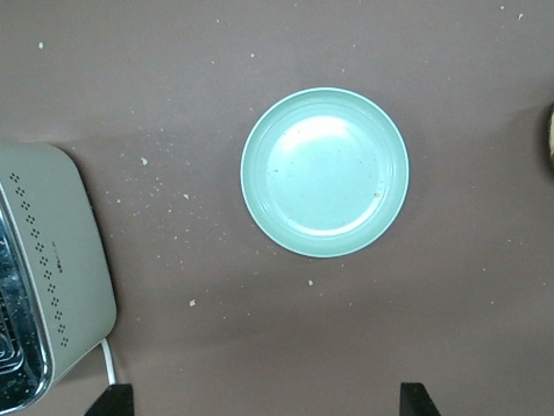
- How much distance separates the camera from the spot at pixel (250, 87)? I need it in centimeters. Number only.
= 55.0
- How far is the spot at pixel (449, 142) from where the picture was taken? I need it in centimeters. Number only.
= 55.2
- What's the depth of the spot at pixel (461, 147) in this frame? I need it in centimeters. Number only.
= 55.2
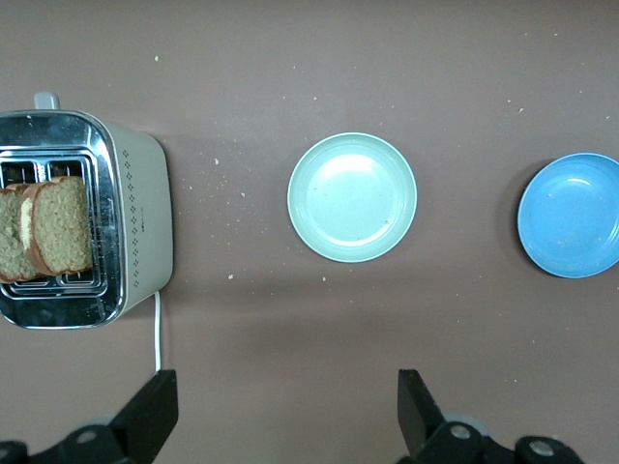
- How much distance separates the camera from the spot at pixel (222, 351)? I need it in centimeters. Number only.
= 63.0
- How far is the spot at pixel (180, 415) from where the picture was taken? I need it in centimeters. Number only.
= 64.2
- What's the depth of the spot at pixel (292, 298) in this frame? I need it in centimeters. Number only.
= 62.1
